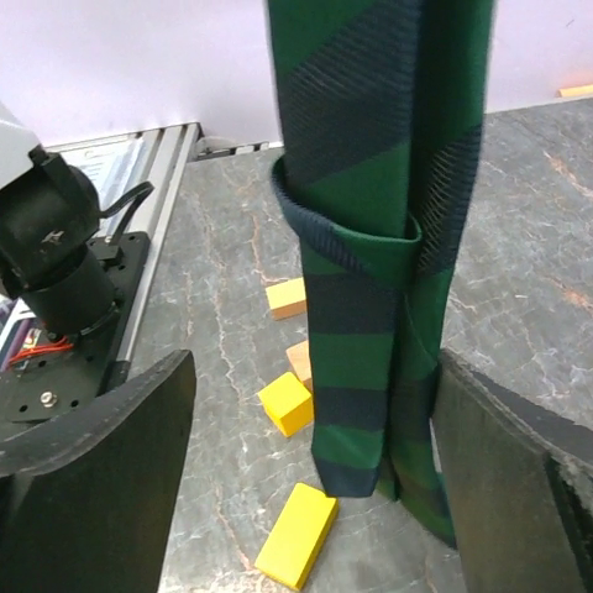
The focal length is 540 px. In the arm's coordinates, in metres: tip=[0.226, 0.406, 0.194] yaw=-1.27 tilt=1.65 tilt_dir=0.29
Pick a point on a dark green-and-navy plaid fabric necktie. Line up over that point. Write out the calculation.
Dark green-and-navy plaid fabric necktie: at (378, 58)
Where the gripper would land: (361, 569)
Offset right in the picture ~ 0.023 m
Offset up in the picture ~ -0.013 m (measured in the arm's xy plane; from this camera angle, the point appears above the landing spot)
Picture right, in the arm's axes = (cos(yaw), sin(yaw)) = (cos(-1.27), sin(-1.27)) = (0.296, -0.955)
Picture up, in the arm's axes = (-sin(yaw), cos(yaw)) = (0.955, 0.296)
Move = offset right * picture right + offset up * picture up = 0.023 * (0.296, -0.955) + (-0.013) * (0.955, 0.296) = (-0.006, -0.026) m
Target = tip + move = (0.226, 0.406) + (-0.006, -0.026) = (0.220, 0.380) m
Distance to move = sqrt((-0.006)**2 + (-0.026)**2) = 0.027 m
Already lined up (within 0.02 m)? 0.027 >= 0.02, so no
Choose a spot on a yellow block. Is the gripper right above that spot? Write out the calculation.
Yellow block: at (290, 549)
Where the gripper would land: (361, 569)
Offset right in the picture ~ -0.036 m
Offset up in the picture ~ 0.008 m
Picture right, in the arm's axes = (cos(yaw), sin(yaw)) = (cos(-1.27), sin(-1.27)) = (0.296, -0.955)
Picture up, in the arm's axes = (-sin(yaw), cos(yaw)) = (0.955, 0.296)
Move = offset right * picture right + offset up * picture up = -0.036 * (0.296, -0.955) + 0.008 * (0.955, 0.296) = (-0.003, 0.037) m
Target = tip + move = (0.226, 0.406) + (-0.003, 0.037) = (0.223, 0.443) m
Distance to move = sqrt((-0.003)**2 + 0.037**2) = 0.037 m
Lined up (within 0.02 m)? 0.037 >= 0.02, so no
